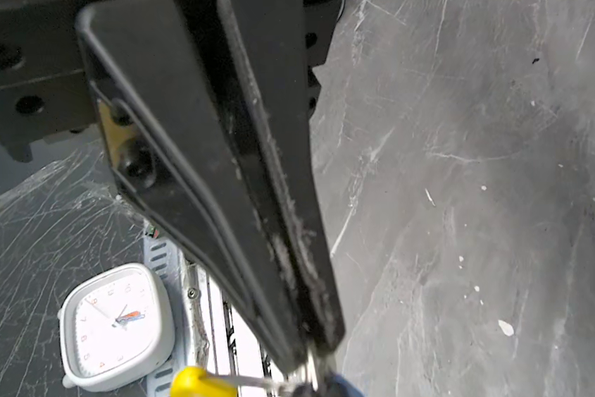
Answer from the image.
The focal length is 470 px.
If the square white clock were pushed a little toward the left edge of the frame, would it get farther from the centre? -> yes
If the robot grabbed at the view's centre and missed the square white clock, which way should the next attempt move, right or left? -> left
